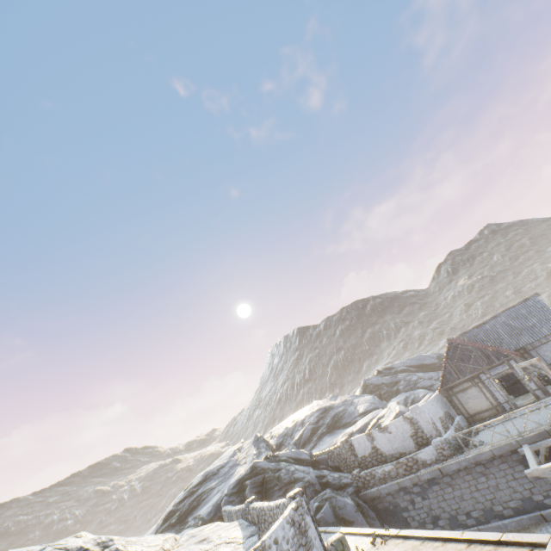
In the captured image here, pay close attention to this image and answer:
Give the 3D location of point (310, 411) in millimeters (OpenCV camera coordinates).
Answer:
(4414, 17274, 34875)

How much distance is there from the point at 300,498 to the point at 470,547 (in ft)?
19.4

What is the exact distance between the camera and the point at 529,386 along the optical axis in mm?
19297

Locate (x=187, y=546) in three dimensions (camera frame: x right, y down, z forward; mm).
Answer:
(-4990, 15310, 15578)

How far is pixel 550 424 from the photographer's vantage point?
47.1ft

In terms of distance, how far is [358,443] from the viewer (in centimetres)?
2080

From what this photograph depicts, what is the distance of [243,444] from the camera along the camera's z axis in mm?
29422

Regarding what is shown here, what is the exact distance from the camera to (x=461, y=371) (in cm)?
2153

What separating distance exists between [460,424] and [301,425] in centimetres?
1735

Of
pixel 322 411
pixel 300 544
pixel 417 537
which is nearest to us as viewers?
pixel 300 544

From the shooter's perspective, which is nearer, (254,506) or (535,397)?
(254,506)

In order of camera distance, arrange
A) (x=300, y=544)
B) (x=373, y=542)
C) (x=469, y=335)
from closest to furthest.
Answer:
1. (x=300, y=544)
2. (x=373, y=542)
3. (x=469, y=335)

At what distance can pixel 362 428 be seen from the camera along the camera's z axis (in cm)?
2669

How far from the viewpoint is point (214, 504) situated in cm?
2139

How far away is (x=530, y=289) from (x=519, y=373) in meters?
71.6

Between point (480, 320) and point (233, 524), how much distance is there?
81.7 m

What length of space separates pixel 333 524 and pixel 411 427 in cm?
782

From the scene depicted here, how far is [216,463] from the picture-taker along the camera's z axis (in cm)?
2886

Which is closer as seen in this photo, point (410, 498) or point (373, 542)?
point (373, 542)

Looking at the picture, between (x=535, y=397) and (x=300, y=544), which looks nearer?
(x=300, y=544)

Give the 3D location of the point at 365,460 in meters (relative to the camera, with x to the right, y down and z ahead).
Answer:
(6.64, 13.63, 20.33)

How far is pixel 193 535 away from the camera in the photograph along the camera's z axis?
1795 cm

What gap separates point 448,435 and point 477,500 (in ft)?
11.4
